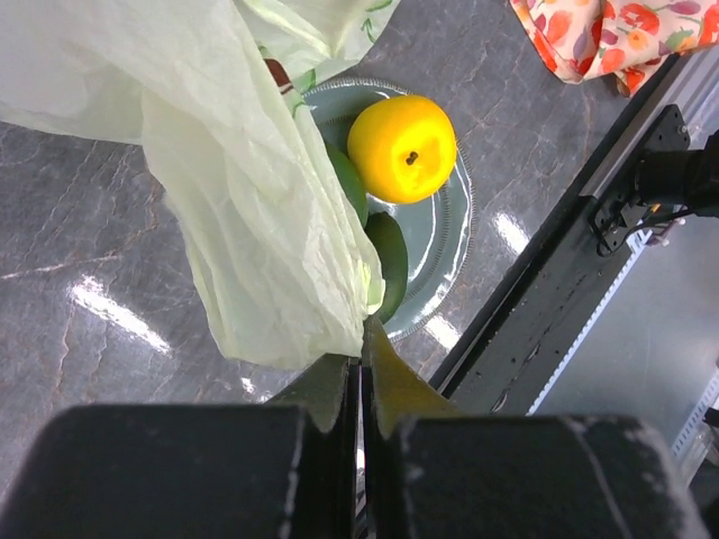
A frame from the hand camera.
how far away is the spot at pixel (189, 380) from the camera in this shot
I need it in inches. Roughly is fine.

13

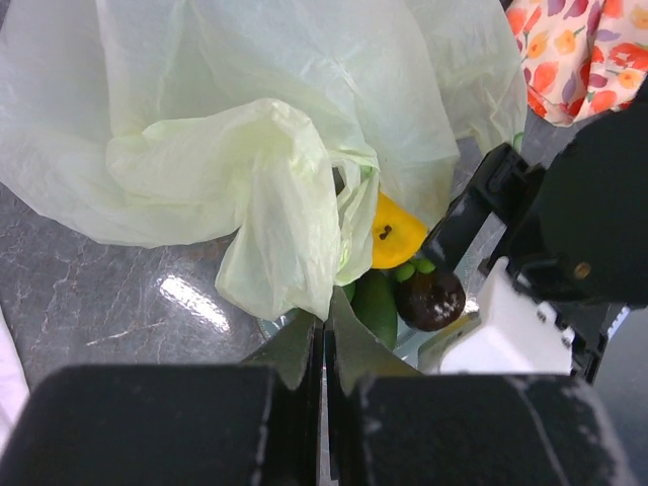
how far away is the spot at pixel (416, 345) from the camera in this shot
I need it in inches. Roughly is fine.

16

